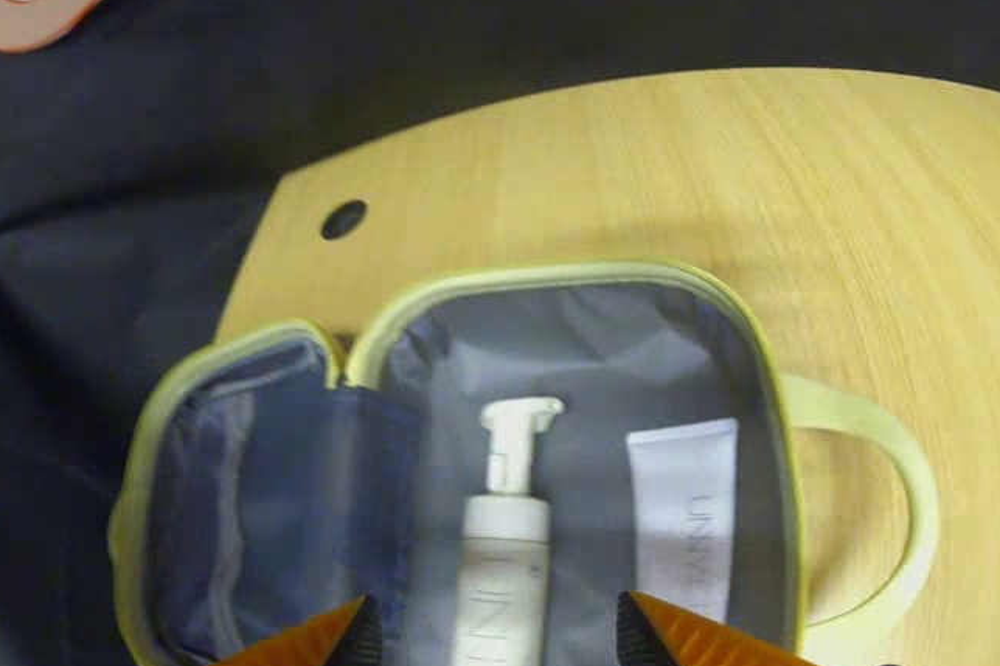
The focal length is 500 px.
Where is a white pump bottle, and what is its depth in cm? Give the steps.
Location: (505, 520)
Endpoints: (465, 551), (547, 558)
Span in pixels = √((547 − 465)² + (558 − 551)²) = 82 px
True span ≈ 4.0 cm
Depth = focal length × true span ÷ span in pixels = 500 × 4.0 ÷ 82 = 24.4 cm
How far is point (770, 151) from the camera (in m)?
0.312
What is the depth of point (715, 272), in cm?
29.6
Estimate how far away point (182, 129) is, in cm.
36.2
